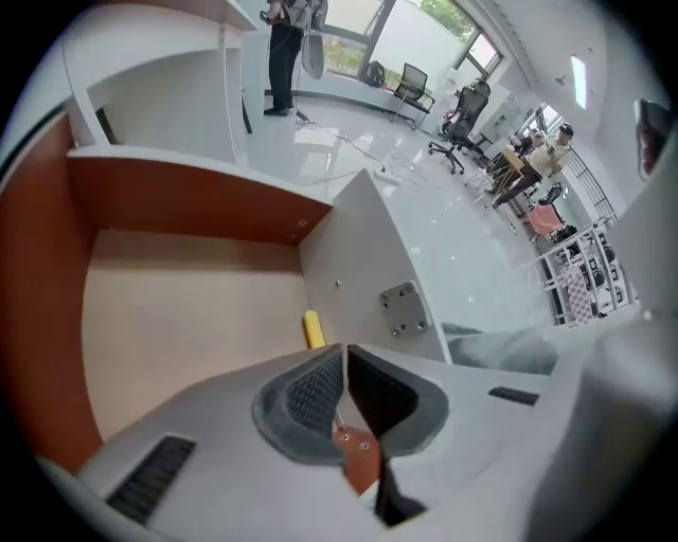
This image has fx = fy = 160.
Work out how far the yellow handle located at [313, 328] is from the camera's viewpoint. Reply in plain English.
Along the camera's viewing axis, the yellow handle located at [313, 328] is 19.5 cm out.

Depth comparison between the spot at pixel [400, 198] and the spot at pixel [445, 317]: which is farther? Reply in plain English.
Comparing the spot at pixel [445, 317] and the spot at pixel [400, 198], the more distant object is the spot at pixel [400, 198].

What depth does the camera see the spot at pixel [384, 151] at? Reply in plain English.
Seen from the camera, the spot at pixel [384, 151] lies at a depth of 131.5 cm.

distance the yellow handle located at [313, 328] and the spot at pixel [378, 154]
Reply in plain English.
The estimated distance from the spot at pixel [378, 154] to the yellow handle located at [313, 328] is 158.3 cm.

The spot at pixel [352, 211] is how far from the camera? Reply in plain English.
The estimated depth of the spot at pixel [352, 211] from the camera is 16.9 cm.

